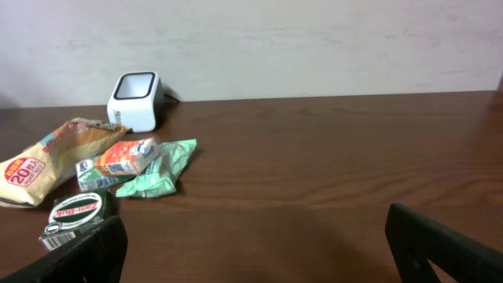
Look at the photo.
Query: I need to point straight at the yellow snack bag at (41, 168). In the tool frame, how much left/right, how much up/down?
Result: Left 268 mm, then down 96 mm
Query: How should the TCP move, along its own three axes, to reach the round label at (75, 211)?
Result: Left 207 mm, then down 130 mm, then forward 165 mm
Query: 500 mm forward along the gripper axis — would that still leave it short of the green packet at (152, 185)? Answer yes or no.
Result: No
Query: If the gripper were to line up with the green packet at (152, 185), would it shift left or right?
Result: Left
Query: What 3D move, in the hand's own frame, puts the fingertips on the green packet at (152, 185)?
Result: Left 124 mm, then down 115 mm, then forward 199 mm
